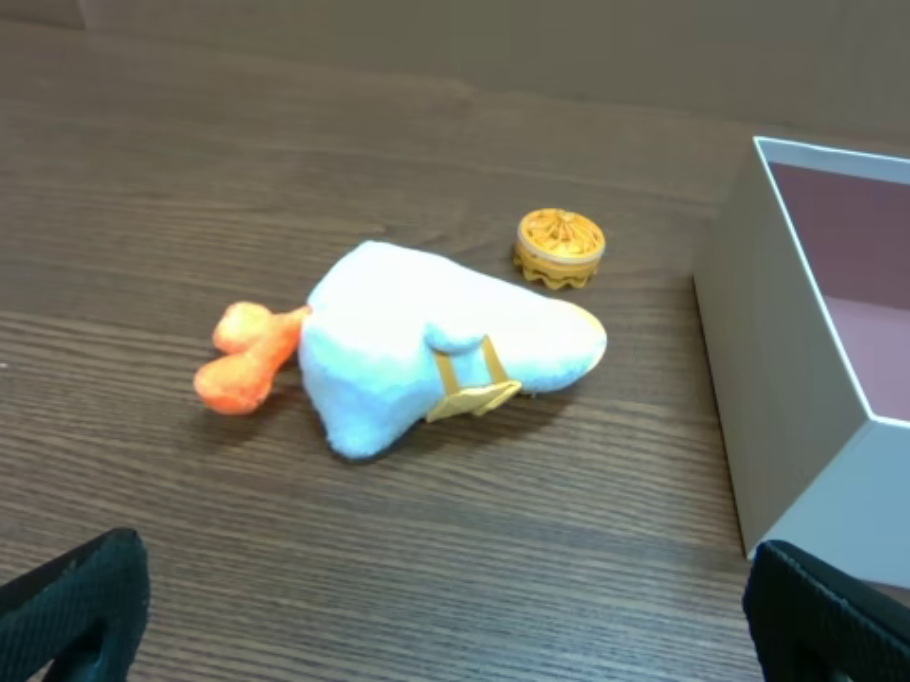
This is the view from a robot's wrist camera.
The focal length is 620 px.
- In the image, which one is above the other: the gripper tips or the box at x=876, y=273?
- The box at x=876, y=273.
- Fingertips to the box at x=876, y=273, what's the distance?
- 37.2 centimeters.
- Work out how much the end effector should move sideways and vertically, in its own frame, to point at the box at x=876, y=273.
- Right by 25.0 centimeters, then down by 5.0 centimeters.
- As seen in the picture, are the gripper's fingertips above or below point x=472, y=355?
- Below.
